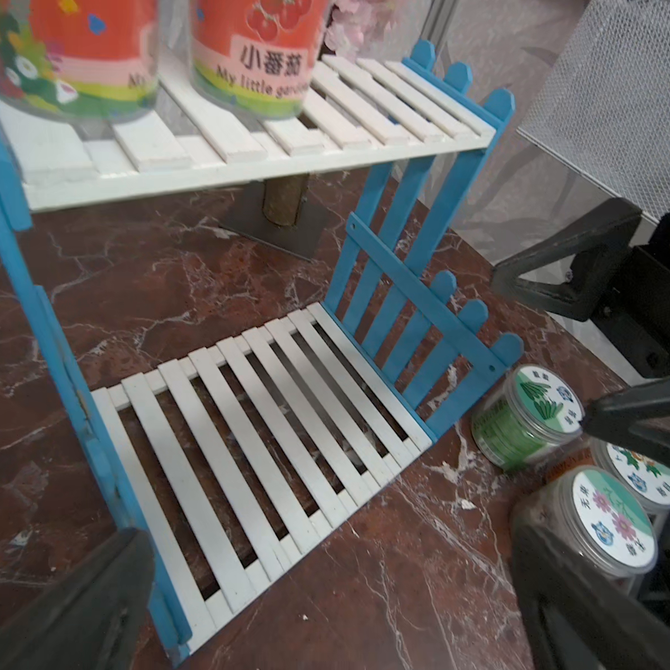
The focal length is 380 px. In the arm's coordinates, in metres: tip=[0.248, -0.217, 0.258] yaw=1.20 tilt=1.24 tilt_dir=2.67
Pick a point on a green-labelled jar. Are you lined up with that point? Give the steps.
Green-labelled jar: pixel (522, 418)
Going straight down, the gripper lands at: (236, 653)
Error right in the image ≈ 0.252 m
Error up in the image ≈ 0.175 m
Image right, in the arm's axes = (cos(yaw), sin(yaw)) = (cos(1.20), sin(1.20)) = (0.362, 0.932)
Image up, in the arm's axes = (-sin(yaw), cos(yaw)) = (-0.932, 0.362)
Move = error right × image right + error up × image up = 0.252 × (0.362, 0.932) + 0.175 × (-0.932, 0.362) = (-0.072, 0.298) m
New position = tip + move = (0.248, -0.217) + (-0.072, 0.298) = (0.176, 0.081) m
Distance to move = √((-0.072)² + 0.298²) = 0.307 m
Lined up (within 0.02 m)? 0.307 ≥ 0.02, so no
